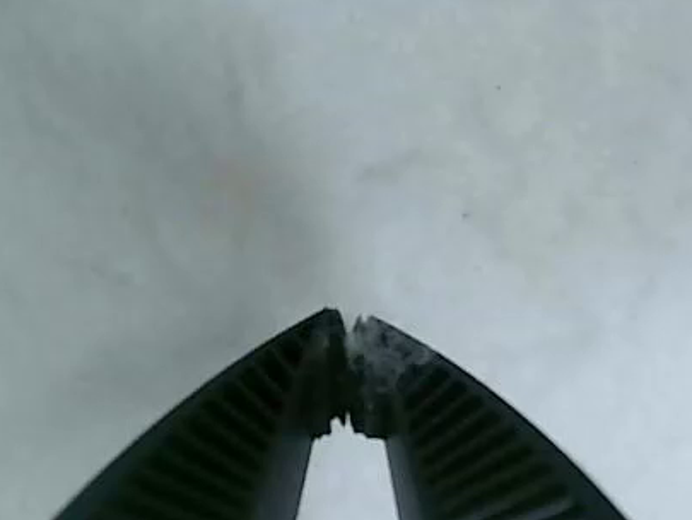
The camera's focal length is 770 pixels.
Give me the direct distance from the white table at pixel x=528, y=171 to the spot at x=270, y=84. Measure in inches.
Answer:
2.1in
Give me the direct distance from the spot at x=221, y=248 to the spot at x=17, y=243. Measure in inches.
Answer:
1.3in
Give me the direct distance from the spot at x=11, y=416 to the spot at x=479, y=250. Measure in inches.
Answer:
3.4in
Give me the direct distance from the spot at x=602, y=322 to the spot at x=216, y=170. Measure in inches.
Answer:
3.2in
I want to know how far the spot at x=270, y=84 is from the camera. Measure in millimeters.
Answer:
141mm
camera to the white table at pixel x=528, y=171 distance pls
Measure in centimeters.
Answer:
14.9cm
